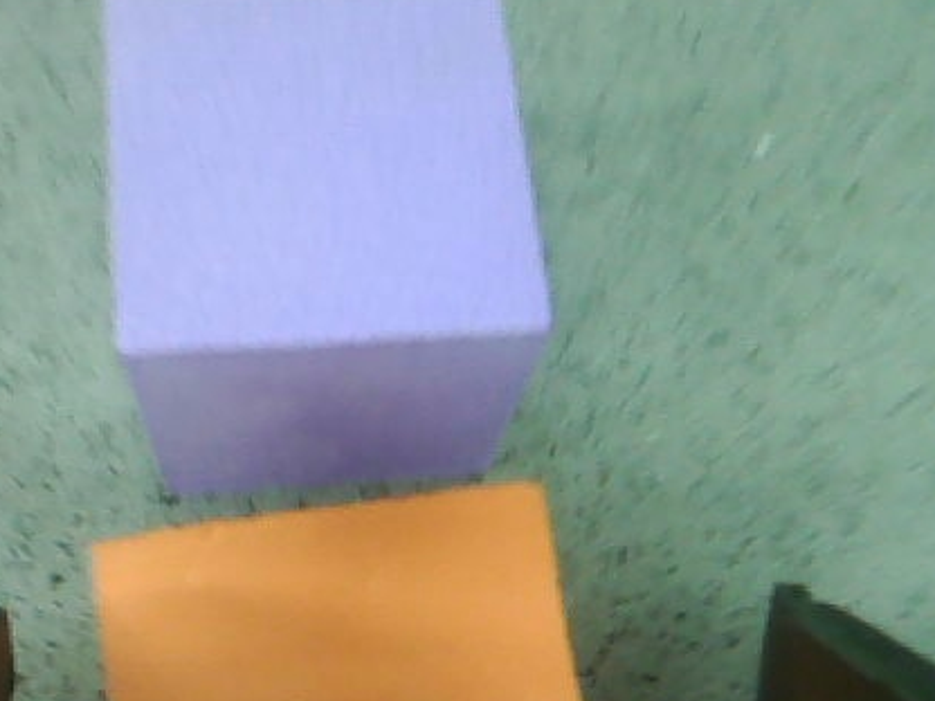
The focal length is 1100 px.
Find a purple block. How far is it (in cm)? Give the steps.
Position in the image: (331, 299)
Opposite edges: (112, 239), (536, 222)
Span in pixels = sqrt((536 - 112)^2 + (239 - 222)^2) = 424 px
Actual span ≈ 6.0 cm
Depth = focal length * actual span / span in pixels = 1100 * 6.0 / 424 = 15.6 cm
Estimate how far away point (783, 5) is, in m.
0.25
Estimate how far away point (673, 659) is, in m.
0.20
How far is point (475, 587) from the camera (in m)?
0.14
